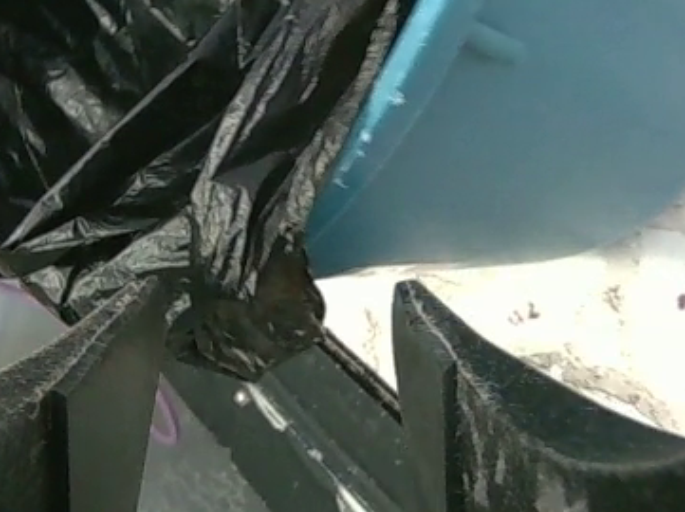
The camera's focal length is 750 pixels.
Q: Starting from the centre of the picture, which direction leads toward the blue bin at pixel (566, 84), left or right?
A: right
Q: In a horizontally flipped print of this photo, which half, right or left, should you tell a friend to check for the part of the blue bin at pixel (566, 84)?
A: left
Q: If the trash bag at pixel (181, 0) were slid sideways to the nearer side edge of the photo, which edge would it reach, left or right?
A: left
